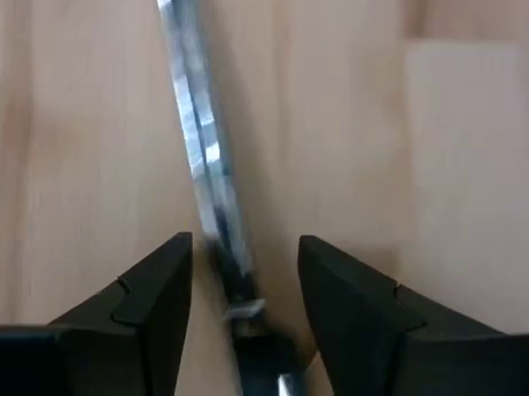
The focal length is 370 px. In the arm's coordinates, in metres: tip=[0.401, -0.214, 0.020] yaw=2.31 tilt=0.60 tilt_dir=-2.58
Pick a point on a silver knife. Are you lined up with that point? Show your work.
Silver knife: pixel (202, 171)
Where the gripper would land, going straight down: (247, 257)
Error right in the image ≈ -0.013 m
Error up in the image ≈ 0.026 m
Image right, in the arm's axes = (cos(yaw), sin(yaw)) = (cos(2.31), sin(2.31)) = (-0.674, 0.739)
Image up, in the arm's axes = (-sin(yaw), cos(yaw)) = (-0.739, -0.674)
Move = error right * image right + error up * image up = -0.013 * (-0.674, 0.739) + 0.026 * (-0.739, -0.674) = (-0.010, -0.027) m
New position = tip + move = (0.401, -0.214) + (-0.010, -0.027) = (0.391, -0.241) m
Distance to move = sqrt((-0.010)^2 + (-0.027)^2) = 0.029 m
Lined up (within 0.02 m)? 0.029 >= 0.02, so no
